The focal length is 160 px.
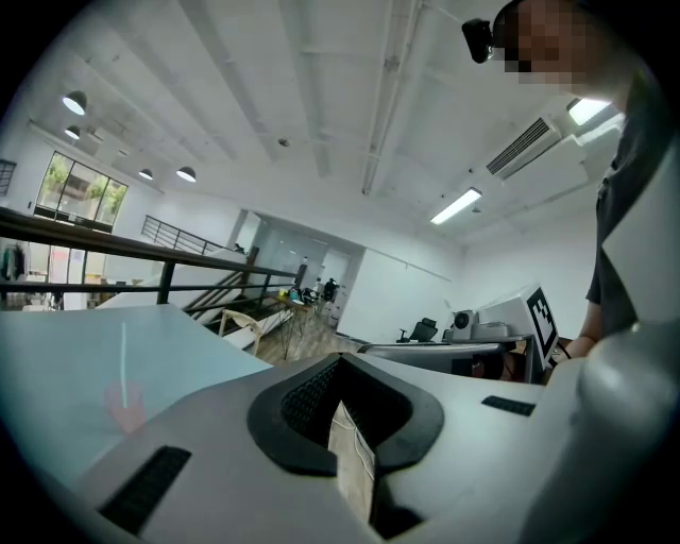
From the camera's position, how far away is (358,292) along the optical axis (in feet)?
12.050

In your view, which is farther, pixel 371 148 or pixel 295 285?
pixel 295 285

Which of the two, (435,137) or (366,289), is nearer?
(435,137)

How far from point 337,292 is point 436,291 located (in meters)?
3.045

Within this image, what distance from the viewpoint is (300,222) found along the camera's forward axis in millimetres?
3806

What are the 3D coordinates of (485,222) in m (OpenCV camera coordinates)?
(3.000, -1.052, 2.524)

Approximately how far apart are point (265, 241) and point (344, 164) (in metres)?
3.745

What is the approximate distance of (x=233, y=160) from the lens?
368.8 cm

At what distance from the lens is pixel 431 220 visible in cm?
274.4

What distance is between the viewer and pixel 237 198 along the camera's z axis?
3916mm

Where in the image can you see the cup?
(125, 407)

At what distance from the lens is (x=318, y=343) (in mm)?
2817

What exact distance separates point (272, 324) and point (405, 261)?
3.127 metres

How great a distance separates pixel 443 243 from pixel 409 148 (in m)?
2.515

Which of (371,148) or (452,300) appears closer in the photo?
(371,148)

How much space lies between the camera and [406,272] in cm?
363.7

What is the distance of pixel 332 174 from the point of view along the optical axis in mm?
3713

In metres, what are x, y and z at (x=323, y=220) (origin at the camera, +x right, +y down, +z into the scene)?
(-0.351, -1.300, 3.776)
